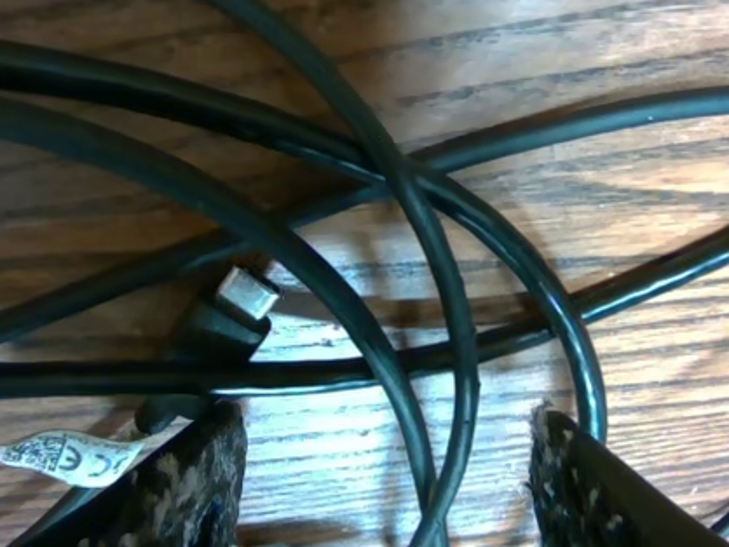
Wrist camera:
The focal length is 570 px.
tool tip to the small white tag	0.050 meters
